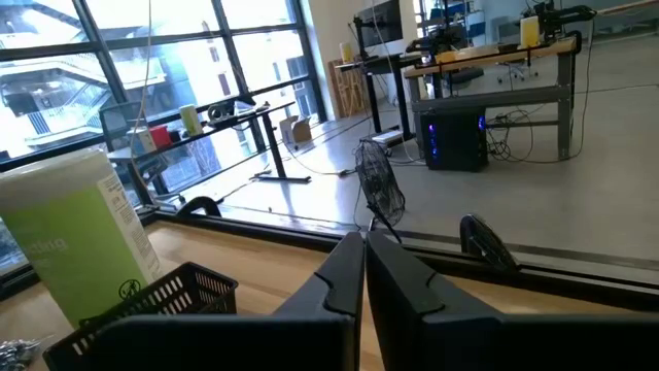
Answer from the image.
In terms of distance to the camera, between the point at column 404, row 159 and the point at column 344, row 81 the larger belongs to the point at column 344, row 81.
In terms of distance to the camera, between the point at column 178, row 181 and the point at column 201, row 112 the larger belongs to the point at column 178, row 181.
In terms of distance to the camera, between the point at column 629, row 67 and the point at column 412, row 108 the larger belongs to the point at column 629, row 67.
The estimated depth of the point at column 397, row 123 from the camera is 14.5 feet.
The real-world distance between the point at column 178, row 181 and the point at column 201, row 112 is approximately 3.9 feet.
